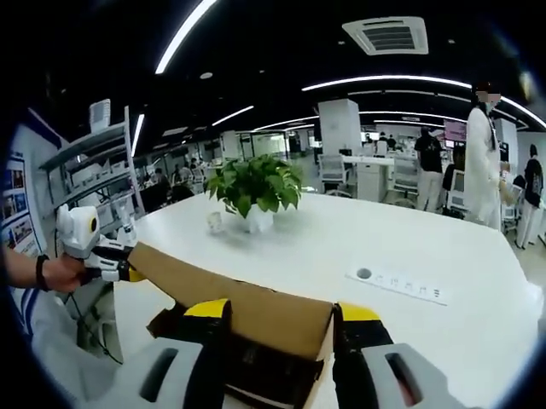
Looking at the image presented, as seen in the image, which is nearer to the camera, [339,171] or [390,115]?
[339,171]

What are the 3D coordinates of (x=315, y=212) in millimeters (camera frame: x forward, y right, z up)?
(857, 164, 28)

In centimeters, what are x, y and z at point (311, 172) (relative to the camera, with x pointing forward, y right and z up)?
(461.2, 81.2, 121.0)

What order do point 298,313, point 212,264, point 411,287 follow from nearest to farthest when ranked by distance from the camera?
1. point 298,313
2. point 411,287
3. point 212,264

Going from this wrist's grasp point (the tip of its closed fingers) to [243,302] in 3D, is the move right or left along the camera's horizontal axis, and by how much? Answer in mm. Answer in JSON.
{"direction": "left", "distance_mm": 37}

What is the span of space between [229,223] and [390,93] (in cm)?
548.4

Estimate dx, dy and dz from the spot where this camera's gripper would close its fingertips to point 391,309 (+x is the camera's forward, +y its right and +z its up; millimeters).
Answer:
(172, 225, -142)

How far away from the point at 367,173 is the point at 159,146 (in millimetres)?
6005

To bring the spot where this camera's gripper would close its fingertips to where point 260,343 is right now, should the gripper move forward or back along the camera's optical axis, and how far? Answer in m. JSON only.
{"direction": "back", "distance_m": 0.043}

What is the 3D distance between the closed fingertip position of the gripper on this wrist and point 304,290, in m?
0.308

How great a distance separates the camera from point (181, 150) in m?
5.094

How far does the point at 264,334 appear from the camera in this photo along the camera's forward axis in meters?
0.090

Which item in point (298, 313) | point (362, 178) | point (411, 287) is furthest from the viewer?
point (362, 178)

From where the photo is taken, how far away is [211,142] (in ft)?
18.262

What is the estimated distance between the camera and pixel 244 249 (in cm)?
61.4

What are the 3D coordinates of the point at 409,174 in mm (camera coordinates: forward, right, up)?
(2299, 2046, 707)

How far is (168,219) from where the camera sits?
3.402 ft

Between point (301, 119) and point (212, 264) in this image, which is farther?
point (301, 119)

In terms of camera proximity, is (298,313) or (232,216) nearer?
(298,313)

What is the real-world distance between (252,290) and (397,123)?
6822mm

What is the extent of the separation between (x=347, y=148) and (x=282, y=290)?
5.328 m

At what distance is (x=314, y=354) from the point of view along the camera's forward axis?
74mm

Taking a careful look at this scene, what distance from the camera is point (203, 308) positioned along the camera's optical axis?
0.091 metres

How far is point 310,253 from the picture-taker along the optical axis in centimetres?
55.1

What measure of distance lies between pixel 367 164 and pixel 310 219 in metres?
2.474

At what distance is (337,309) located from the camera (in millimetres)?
96

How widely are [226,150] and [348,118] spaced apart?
4.000 metres
